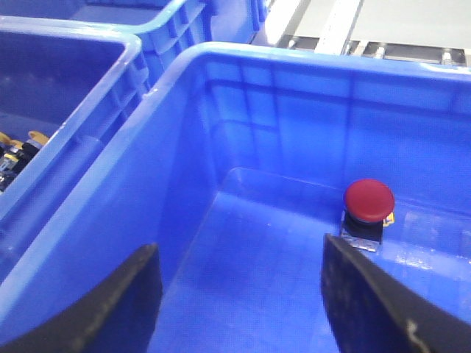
What three-part shift, in the hand's frame, reaches the blue box seen at column 72, row 84?
(A) left 7.1 in / up 0.7 in / forward 12.3 in
(B) right 7.1 in / up 0.7 in / forward 12.3 in
-> A
Do we move right or left to line up with the red button seen at column 369, row 198?
(A) left
(B) right
-> B
How far does the hand have to reach forward to get level with the red button seen at column 369, row 198?
(A) 1.6 in
(B) 6.1 in
(C) 3.1 in
-> B
Along the direction of approach, how far does the blue bin seen at column 229, row 169 lie ahead of the tips?
(A) 5.5 in
(B) 2.8 in
(C) 10.8 in
-> C
